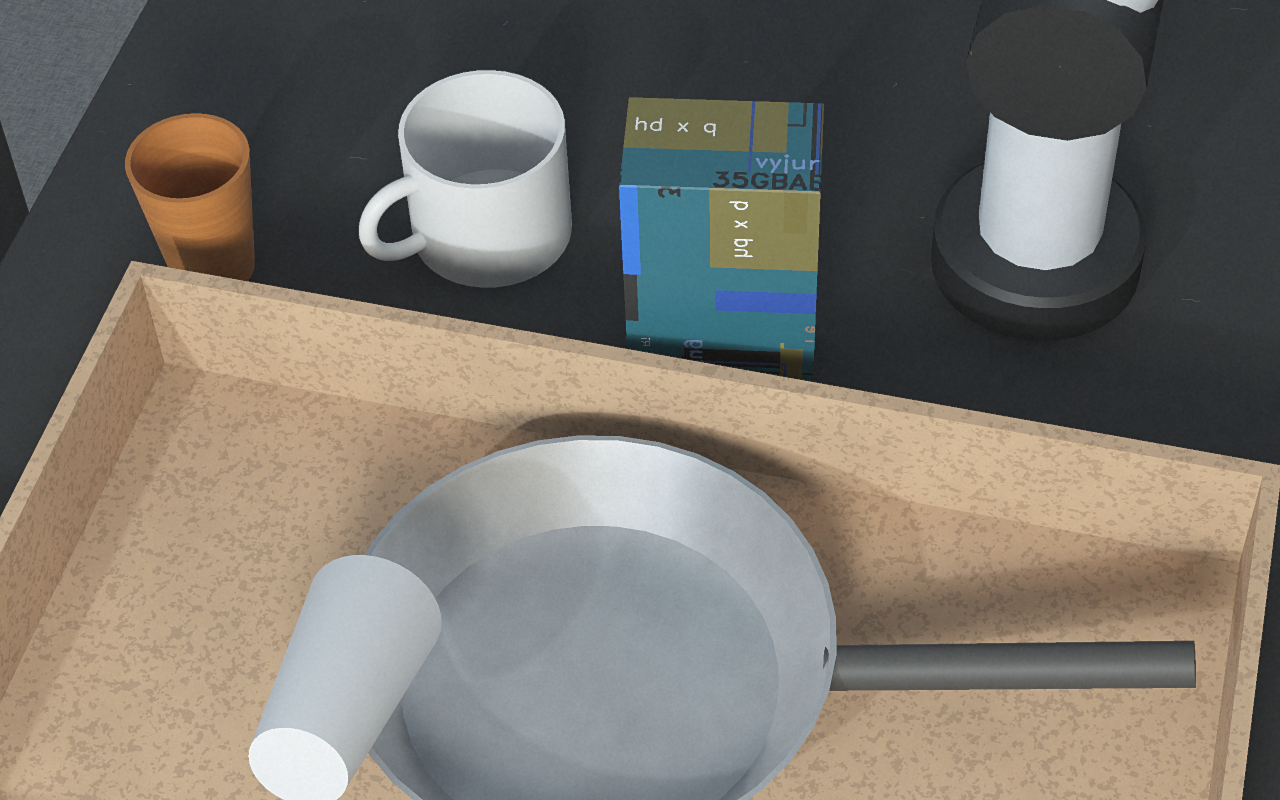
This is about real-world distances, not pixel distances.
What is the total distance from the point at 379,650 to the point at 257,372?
28.0 centimetres

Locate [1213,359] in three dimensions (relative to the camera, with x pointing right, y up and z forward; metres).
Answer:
(0.311, 0.022, 1.365)

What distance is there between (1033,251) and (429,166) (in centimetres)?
34.6

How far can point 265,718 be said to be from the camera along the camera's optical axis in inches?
43.35

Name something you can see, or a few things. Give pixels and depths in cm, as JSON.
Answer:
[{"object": "pan", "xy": [650, 633], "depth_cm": 125.5}, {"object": "cup", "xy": [193, 171], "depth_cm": 140.4}]

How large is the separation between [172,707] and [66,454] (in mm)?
141

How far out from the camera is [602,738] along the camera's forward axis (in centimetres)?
121.7

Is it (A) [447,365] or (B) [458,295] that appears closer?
(A) [447,365]

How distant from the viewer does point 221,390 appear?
1367mm

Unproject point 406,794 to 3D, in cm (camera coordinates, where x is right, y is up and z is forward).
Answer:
(-11.2, -18.9, 120.5)

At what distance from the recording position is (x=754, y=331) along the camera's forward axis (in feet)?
4.238

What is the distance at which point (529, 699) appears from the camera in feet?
4.043

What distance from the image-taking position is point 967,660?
3.865 feet

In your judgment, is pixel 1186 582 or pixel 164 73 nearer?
pixel 1186 582

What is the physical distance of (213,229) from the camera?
4.472 ft

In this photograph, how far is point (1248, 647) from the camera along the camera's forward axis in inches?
45.64

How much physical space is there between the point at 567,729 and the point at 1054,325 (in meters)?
0.356
